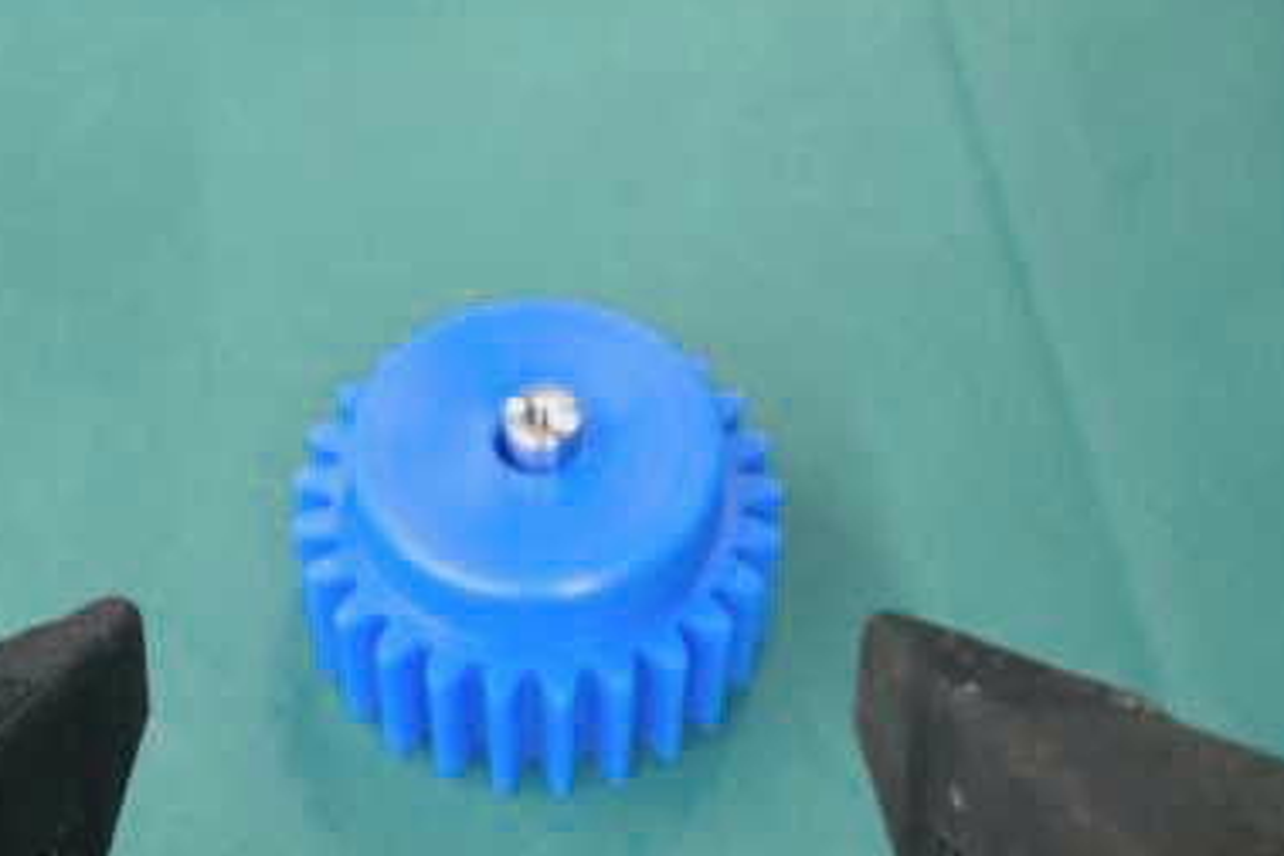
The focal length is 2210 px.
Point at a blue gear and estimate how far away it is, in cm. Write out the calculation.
Position in the image: (568, 613)
Edge pixels: (297, 546), (779, 546)
Span in pixels = 779 − 297 = 482 px
Actual span ≈ 7.7 cm
Depth = focal length × actual span / span in pixels = 2210 × 7.7 / 482 = 35.3 cm
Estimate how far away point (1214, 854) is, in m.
0.105
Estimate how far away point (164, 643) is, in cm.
37.6
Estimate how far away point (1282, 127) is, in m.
0.440
